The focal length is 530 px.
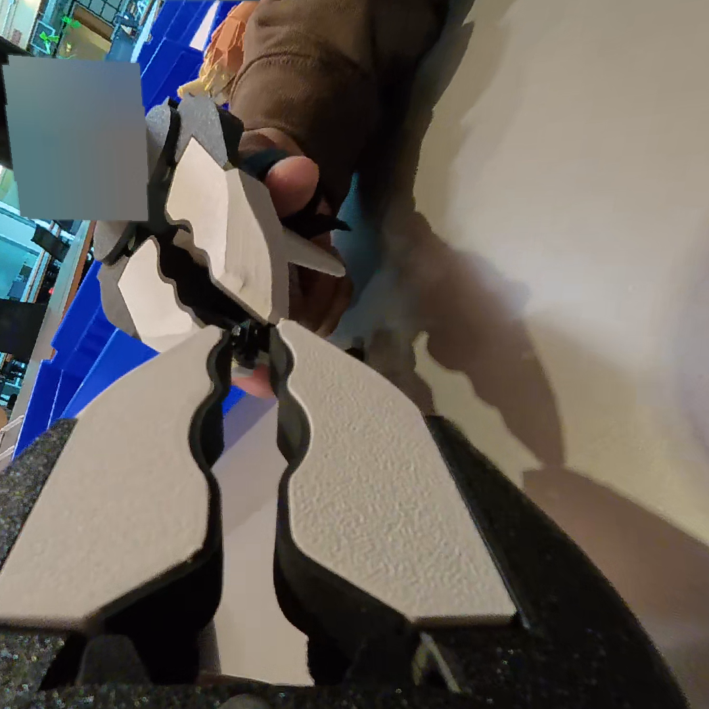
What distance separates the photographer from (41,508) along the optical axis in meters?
0.069

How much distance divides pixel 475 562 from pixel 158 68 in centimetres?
82.0

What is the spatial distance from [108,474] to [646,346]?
0.159 m

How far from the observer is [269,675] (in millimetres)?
236

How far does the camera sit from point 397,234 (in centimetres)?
29.5

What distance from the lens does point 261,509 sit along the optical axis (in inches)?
11.46

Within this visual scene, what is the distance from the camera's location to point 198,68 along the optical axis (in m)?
0.707

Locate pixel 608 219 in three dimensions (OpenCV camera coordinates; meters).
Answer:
(0.082, -0.046, 0.205)

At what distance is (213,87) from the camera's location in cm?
49.3

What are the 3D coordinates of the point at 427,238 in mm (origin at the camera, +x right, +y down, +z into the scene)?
(31, -56, 275)

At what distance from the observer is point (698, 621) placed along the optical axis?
14.2 cm

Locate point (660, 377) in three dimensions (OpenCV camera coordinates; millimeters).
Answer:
(83, 7, 171)

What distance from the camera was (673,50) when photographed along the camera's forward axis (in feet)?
0.698

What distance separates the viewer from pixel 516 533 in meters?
0.079
